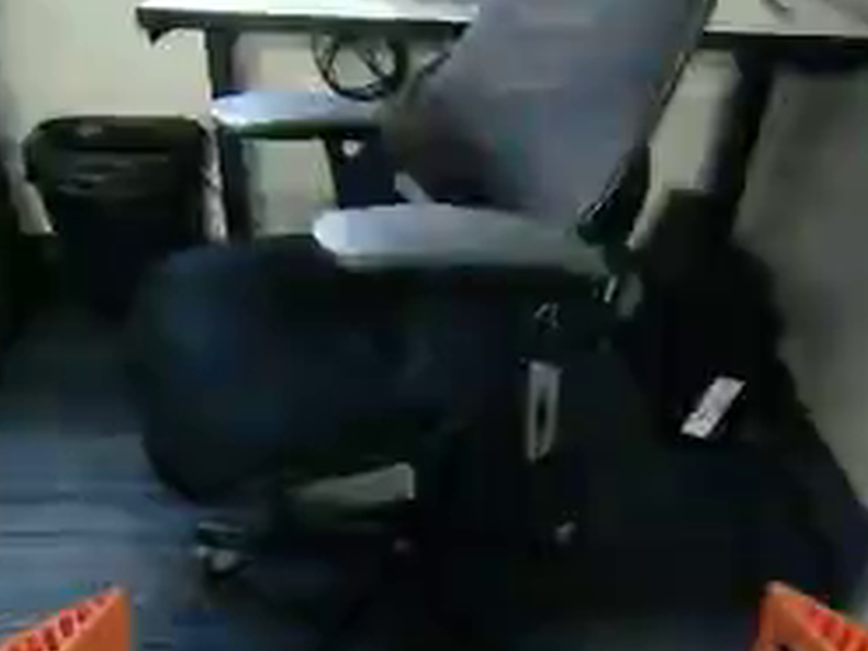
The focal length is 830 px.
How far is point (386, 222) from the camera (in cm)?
66.1
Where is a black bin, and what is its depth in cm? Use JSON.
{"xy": [120, 176], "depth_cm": 173.7}
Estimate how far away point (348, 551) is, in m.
1.408
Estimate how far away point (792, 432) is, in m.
1.661
